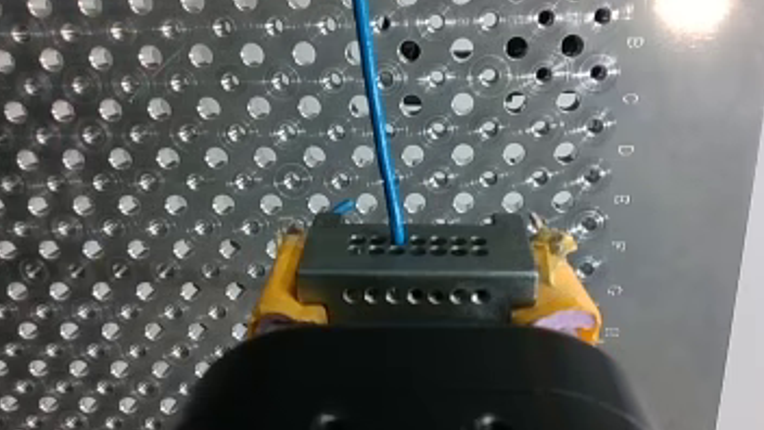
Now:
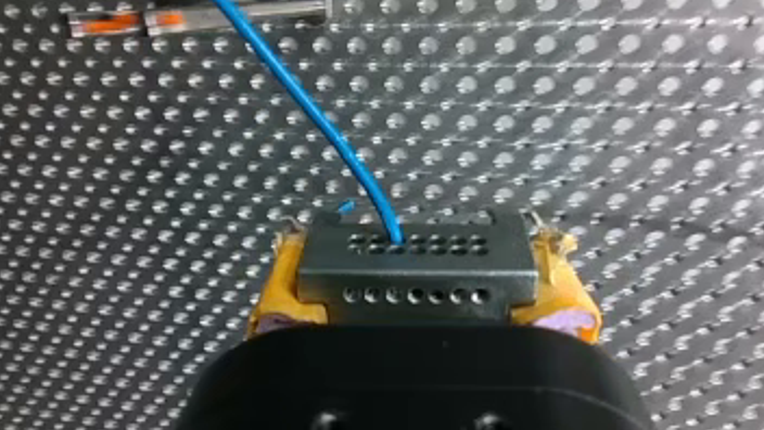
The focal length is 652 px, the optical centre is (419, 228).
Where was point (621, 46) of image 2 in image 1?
[89, 62]
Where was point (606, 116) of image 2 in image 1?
[97, 147]
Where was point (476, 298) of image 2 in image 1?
moved
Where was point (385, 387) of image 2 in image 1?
on the gripper
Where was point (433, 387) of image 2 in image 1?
on the gripper
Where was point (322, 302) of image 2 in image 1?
moved
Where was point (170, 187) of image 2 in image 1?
out of view
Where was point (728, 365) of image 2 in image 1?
hidden
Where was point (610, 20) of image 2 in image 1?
[68, 30]
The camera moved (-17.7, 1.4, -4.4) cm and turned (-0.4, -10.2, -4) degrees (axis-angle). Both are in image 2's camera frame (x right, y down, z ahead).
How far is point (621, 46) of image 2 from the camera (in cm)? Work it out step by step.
Same point in image 1: (89, 62)
Lens distortion: small
With the camera's turn undone = (89, 62) rotated by (0.4, 10.2, 4) degrees = (235, 51)
Disparity in x = 235 - 621 = -386 px
Pixels from centre = 235 - 419 = -184 px
Depth = (focal length * move right - pixels from centre * move ahead) / disparity = (652 * (-17.7) - (-184) * (-4.4)) / (-386) = (-11540.4 - 809.6) / (-386) = -12350 / (-386) = 32.0 cm
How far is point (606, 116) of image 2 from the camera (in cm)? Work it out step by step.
Same point in image 1: (97, 147)
Lens distortion: small
With the camera's turn undone = (97, 147) rotated by (0.4, 10.2, 4) degrees = (237, 131)
Disparity in x = 237 - 606 = -369 px
Pixels from centre = 237 - 419 = -182 px
Depth = (focal length * move right - pixels from centre * move ahead) / disparity = (652 * (-17.7) - (-182) * (-4.4)) / (-369) = (-11540.4 - 800.8) / (-369) = -12341.2 / (-369) = 33.4 cm
